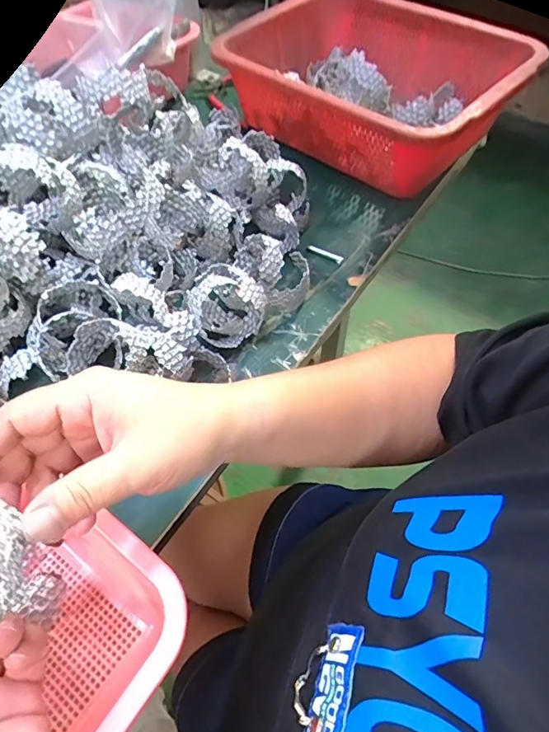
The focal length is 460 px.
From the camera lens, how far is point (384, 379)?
12.10 inches

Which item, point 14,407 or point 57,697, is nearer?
point 14,407

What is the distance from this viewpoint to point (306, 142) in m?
0.56

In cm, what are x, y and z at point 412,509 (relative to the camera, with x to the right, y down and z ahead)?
(7.1, 7.4, 23.7)

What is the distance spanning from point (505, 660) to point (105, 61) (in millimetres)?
765

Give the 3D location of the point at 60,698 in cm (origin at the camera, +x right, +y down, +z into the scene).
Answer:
(-13.2, 20.5, 28.0)

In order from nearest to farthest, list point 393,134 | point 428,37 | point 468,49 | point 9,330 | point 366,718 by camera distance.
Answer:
point 366,718
point 9,330
point 393,134
point 468,49
point 428,37

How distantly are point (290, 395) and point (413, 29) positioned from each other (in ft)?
1.82

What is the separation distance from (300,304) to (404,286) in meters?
1.10

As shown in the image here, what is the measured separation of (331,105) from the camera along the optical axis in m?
0.47

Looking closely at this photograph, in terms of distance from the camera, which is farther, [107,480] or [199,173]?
[199,173]

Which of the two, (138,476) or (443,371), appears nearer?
(138,476)

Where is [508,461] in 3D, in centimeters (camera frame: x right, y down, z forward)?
(10.8, 4.4, 21.2)

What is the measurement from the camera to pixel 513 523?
0.628ft

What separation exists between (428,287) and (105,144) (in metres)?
1.18

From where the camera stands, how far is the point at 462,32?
1.623 ft

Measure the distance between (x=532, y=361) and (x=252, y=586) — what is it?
0.42 metres

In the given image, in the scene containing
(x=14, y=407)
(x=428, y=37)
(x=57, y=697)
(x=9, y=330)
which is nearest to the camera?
(x=14, y=407)

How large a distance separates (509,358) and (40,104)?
1.410 feet

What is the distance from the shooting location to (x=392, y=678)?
188 millimetres

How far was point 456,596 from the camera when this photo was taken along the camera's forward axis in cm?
18.9

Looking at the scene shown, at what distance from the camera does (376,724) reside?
179mm

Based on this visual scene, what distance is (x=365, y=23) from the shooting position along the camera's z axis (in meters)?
0.64
